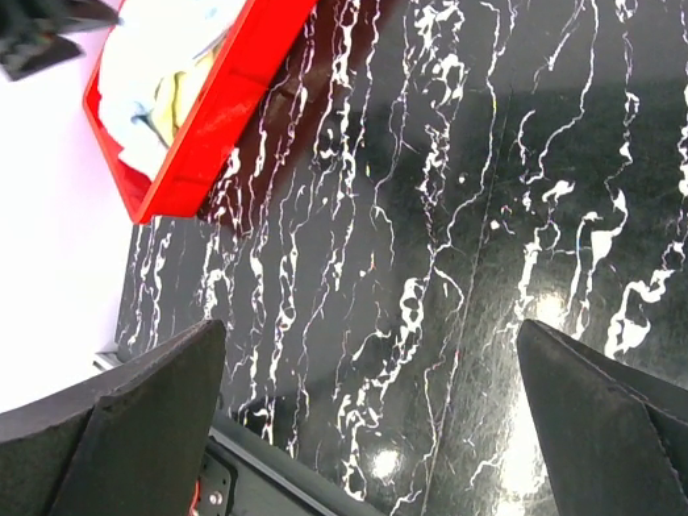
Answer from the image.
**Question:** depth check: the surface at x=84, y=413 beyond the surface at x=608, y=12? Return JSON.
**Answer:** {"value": false}

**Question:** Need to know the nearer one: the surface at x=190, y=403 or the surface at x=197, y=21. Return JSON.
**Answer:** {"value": "surface at x=190, y=403"}

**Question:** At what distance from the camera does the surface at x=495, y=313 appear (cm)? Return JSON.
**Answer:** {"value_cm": 37.8}

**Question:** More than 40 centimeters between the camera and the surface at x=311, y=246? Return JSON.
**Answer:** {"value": true}

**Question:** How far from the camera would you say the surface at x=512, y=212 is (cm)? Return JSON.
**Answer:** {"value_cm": 37.7}

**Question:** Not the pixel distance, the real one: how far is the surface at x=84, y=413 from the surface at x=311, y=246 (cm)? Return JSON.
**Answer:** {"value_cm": 44.2}

